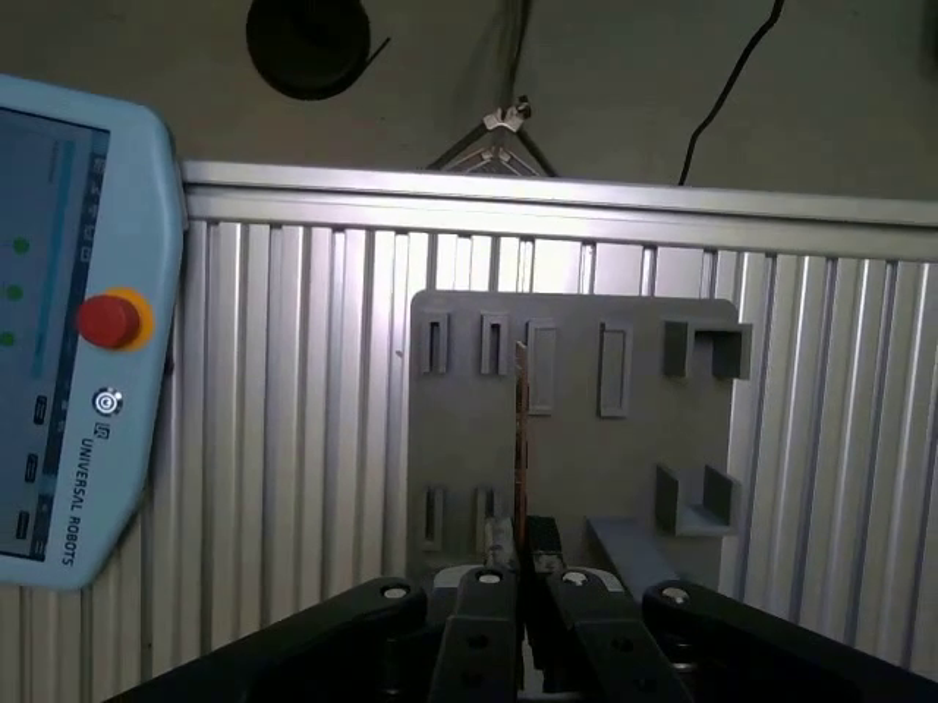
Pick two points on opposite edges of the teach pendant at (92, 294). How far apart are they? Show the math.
Actual span: about 28.5 cm
Edge pixels: (92, 94), (92, 579)
Span in the image = 579 - 94 = 485 px
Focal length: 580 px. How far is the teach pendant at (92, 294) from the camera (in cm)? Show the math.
Depth = focal length * actual span / span in the image = 580 * 28.5 / 485 = 34.1 cm
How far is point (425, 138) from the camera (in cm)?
113.8
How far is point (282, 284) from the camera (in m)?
0.37
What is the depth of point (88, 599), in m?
0.38
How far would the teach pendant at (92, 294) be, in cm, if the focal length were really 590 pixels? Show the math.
Depth = focal length * actual span / span in the image = 590 * 28.5 / 485 = 34.7 cm
